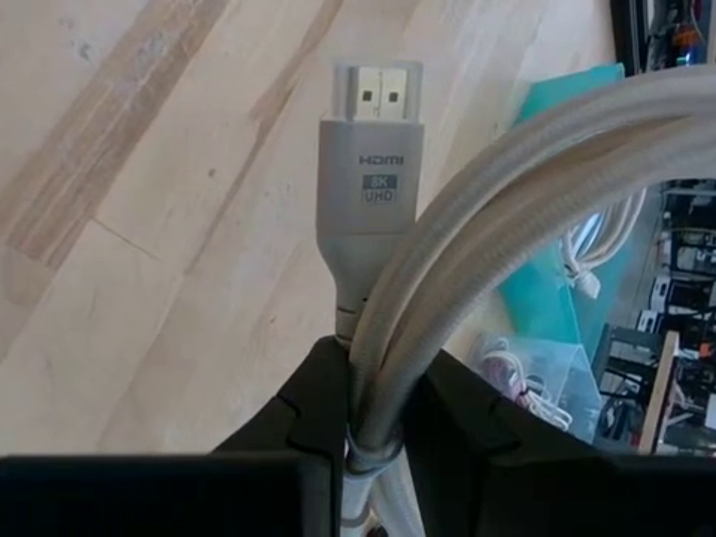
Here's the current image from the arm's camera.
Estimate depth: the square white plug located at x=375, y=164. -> 8.8 cm
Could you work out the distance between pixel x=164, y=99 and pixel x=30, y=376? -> 10.9 cm
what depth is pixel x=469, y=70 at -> 36.3 cm
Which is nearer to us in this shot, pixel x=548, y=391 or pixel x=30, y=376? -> pixel x=30, y=376
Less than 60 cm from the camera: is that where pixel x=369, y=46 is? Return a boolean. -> true
